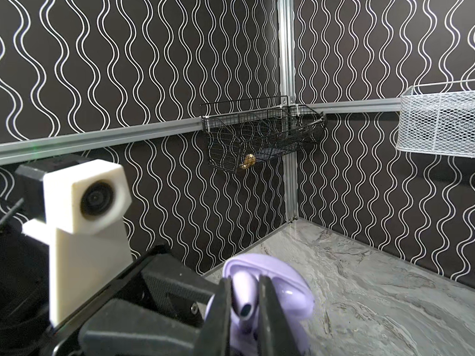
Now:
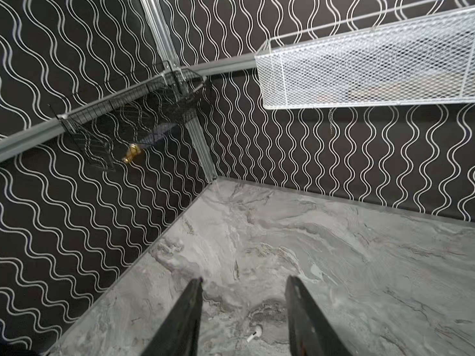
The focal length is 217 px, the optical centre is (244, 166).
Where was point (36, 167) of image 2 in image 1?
[172, 152]
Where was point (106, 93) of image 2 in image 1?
[235, 110]
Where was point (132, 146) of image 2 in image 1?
[250, 156]
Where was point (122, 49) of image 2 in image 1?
[256, 79]
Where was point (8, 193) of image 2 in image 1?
[149, 165]
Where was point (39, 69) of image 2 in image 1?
[201, 79]
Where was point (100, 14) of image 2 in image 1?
[251, 50]
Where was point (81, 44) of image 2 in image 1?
[232, 68]
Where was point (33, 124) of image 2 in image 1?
[183, 118]
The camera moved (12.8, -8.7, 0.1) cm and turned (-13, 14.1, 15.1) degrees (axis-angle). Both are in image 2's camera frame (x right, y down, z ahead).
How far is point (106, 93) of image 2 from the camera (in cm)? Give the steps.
Match in image 1: (235, 110)
Lens distortion: small, but non-square pixels can throw off triangulation
Estimated depth ~ 57.6 cm
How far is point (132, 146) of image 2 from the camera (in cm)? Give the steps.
Match in image 1: (250, 156)
Lens distortion: small
Without the rotation = (250, 156) rotated by (13, -14.1, -15.1) degrees = (186, 111)
Shift in x = 186 - 132 = 54 px
Pixels from centre = 186 - 244 = -58 px
Depth = (focal length * move right - pixels from centre * move ahead) / shift = (217 * 12.8 - (-58) * 0.1) / 54 = (2777.6 - (-5.8)) / 54 = 2783.4 / 54 = 51.5 cm
